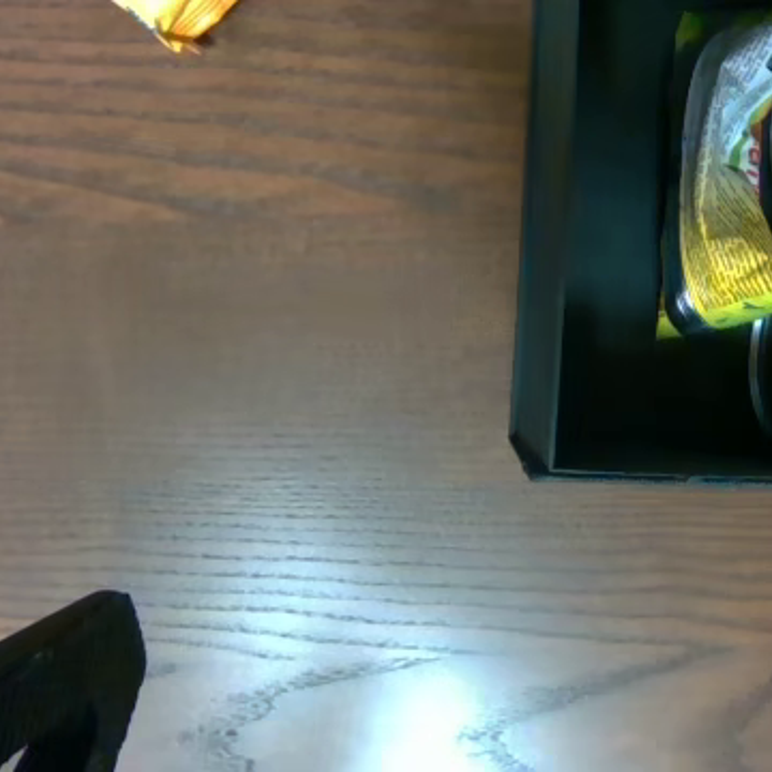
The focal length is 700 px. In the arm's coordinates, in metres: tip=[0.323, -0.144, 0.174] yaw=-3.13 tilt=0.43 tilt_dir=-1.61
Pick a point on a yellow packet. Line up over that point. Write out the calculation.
Yellow packet: pixel (181, 31)
Going straight down, the gripper lands at: (443, 457)
Gap right in the image ≈ -0.097 m
Gap up in the image ≈ 0.160 m
Image right, in the arm's axes = (cos(yaw), sin(yaw)) = (cos(-3.13), sin(-3.13)) = (-1.000, -0.012)
Image up, in the arm's axes = (-sin(yaw), cos(yaw)) = (0.012, -1.000)
Move = gap right × image right + gap up × image up = -0.097 × (-1.000, -0.012) + 0.160 × (0.012, -1.000) = (0.099, -0.159) m
New position = tip + move = (0.323, -0.144) + (0.099, -0.159) = (0.422, -0.303) m
Distance to move = √(0.099² + (-0.159)²) = 0.187 m
Lined up before moving (within 0.02 m)? 0.187 ≥ 0.02, so no
